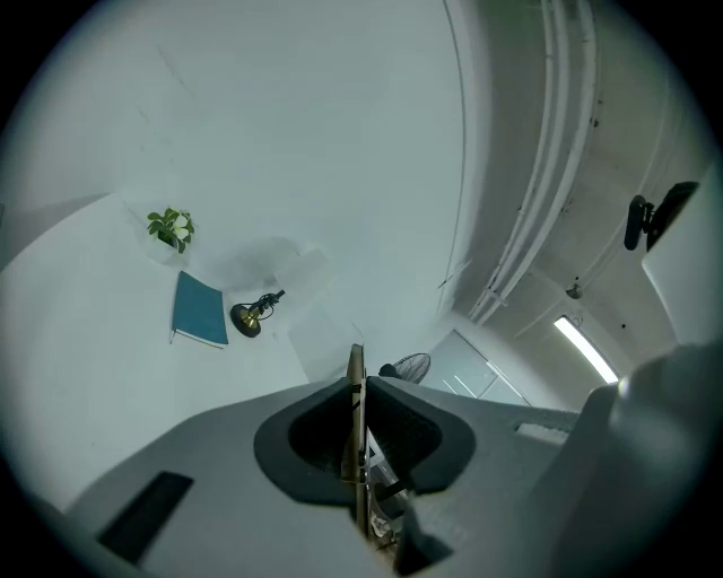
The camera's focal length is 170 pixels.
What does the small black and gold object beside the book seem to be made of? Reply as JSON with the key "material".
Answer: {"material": "metal"}
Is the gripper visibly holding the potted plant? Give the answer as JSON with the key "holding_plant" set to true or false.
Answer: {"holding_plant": false}
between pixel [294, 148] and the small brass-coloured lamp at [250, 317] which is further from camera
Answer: The small brass-coloured lamp at [250, 317].
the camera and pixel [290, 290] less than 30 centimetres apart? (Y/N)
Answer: N.
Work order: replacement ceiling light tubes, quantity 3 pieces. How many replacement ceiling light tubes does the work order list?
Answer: 3 pieces
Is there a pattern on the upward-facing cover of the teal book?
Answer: No pattern is visible; the cover looks plain teal.
